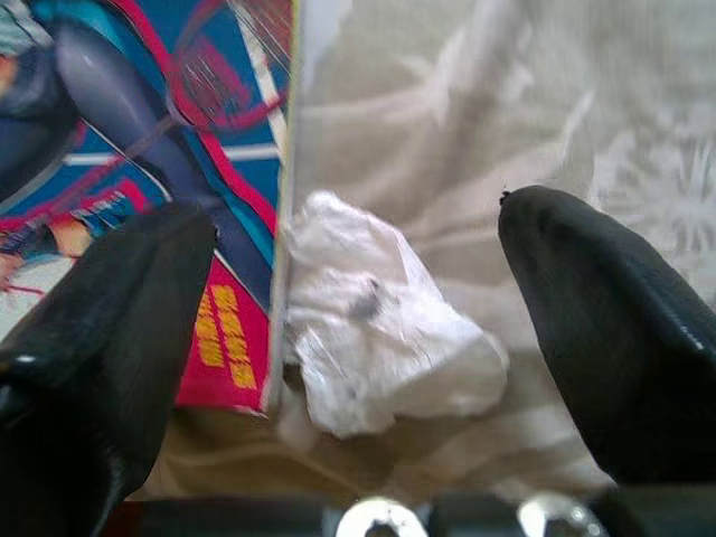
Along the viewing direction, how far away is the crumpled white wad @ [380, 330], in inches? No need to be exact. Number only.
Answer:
4
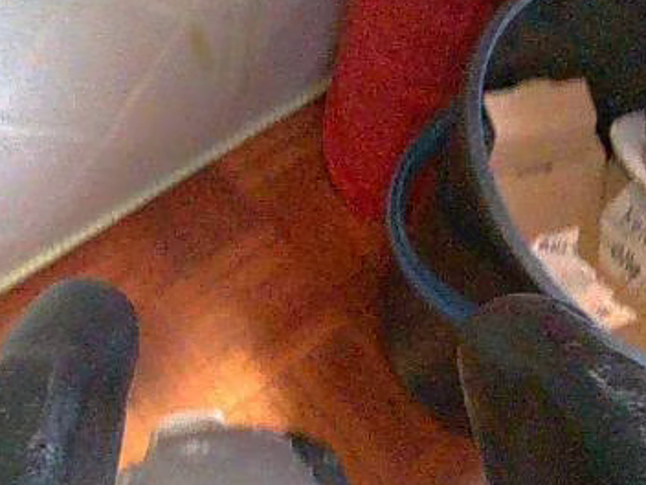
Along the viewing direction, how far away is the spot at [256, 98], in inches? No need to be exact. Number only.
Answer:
27
